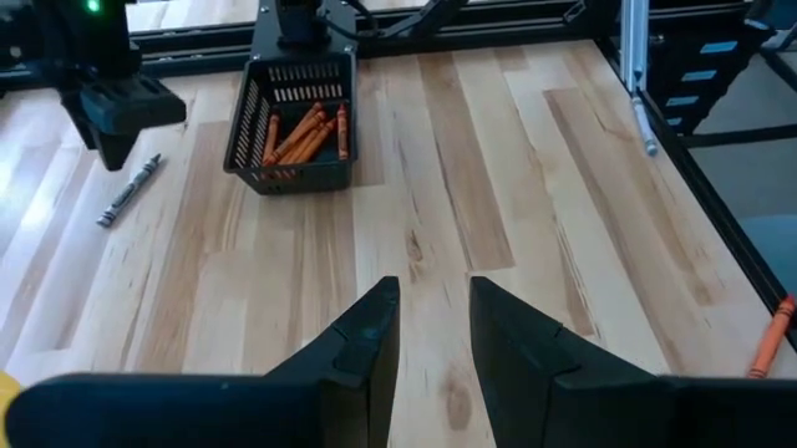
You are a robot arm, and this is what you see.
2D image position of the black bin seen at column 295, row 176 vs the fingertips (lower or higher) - higher
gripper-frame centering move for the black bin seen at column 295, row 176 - 103 mm to the left / 23 mm down
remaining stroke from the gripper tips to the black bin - 251 mm
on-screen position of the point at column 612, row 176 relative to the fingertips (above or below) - above
